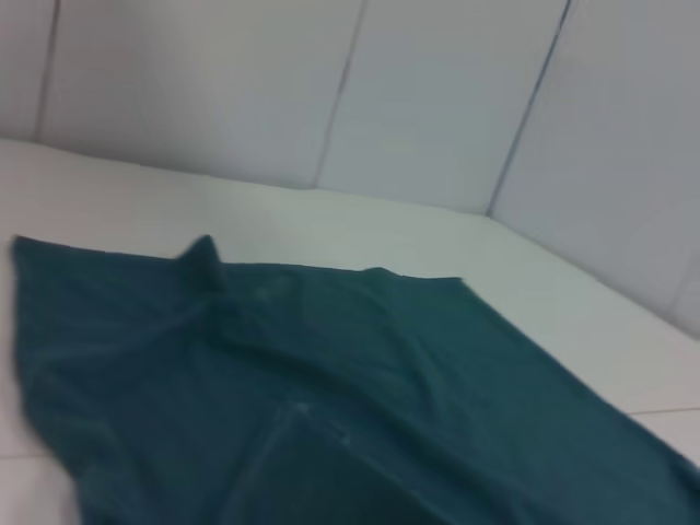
For this image, determine the depth of point <490, 222>. (Unit: m) Return JSON.
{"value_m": 1.183}
Range to point <465, 494>? (Unit: m) Return JSON.
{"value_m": 0.416}
Report the depth value at point <539, 88>. (Unit: m) Return JSON.
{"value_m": 1.150}
Camera distance of point <346, 305>? (Unit: m) Return JSON.
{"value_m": 0.640}
Compute the depth of point <340, 456> in camera coordinates. (Unit: m) Return JSON.
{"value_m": 0.418}
Point <144, 73> — depth? (Unit: m) Return JSON.
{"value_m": 0.856}
Give me the direct distance from point <346, 305> to point <465, 494>. (Unit: m) Return JSON.
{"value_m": 0.257}
Give the depth of point <386, 299> relative to the camera. (Unit: m) Return JSON.
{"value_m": 0.686}
